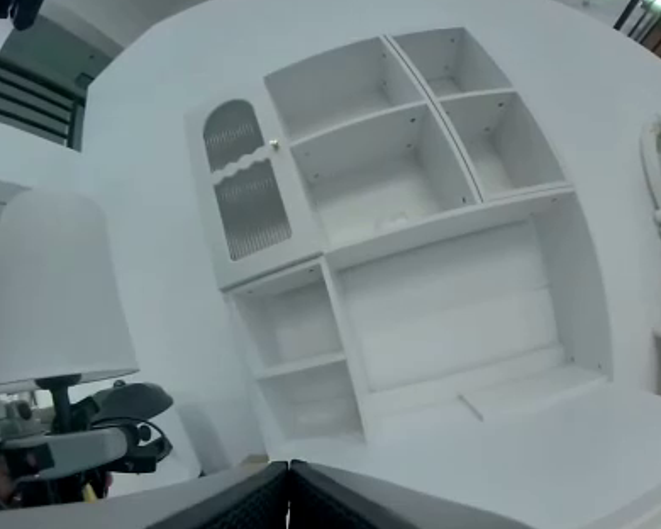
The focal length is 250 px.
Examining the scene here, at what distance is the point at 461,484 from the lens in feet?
1.12

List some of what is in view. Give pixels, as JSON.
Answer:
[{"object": "lamp", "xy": [51, 302]}]

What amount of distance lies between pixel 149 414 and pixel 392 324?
843 millimetres

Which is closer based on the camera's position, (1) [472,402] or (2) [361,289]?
(1) [472,402]

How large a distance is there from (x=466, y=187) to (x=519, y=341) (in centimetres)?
51.8

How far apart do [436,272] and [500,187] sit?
37.9 cm

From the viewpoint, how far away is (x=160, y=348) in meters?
0.96

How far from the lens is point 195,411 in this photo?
87.7 centimetres

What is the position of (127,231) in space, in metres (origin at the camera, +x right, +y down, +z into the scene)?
(-1.032, -0.226, 1.117)

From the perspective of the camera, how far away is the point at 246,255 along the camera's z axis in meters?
0.65

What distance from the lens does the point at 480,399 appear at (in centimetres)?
64.2

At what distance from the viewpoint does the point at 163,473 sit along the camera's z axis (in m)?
0.52

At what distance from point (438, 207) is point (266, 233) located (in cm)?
55.5

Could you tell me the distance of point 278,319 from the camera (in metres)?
0.87

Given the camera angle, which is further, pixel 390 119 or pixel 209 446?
pixel 209 446

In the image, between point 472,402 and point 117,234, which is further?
point 117,234

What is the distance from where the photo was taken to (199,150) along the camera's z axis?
738mm

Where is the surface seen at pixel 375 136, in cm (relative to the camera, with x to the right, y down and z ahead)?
(13.5, -37.6, 75.4)
